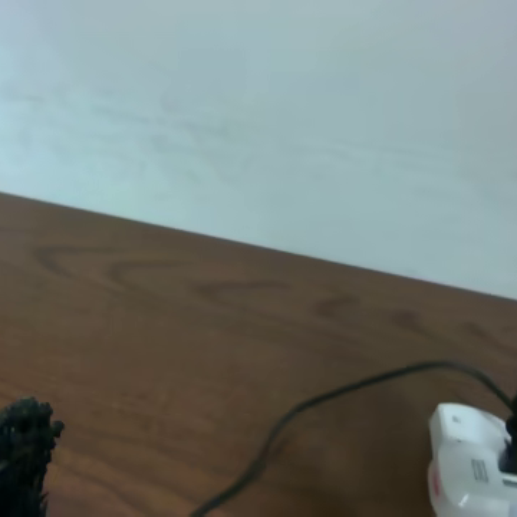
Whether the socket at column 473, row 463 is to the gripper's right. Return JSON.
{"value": true}
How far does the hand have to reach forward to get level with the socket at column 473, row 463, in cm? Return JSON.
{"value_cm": 16.0}
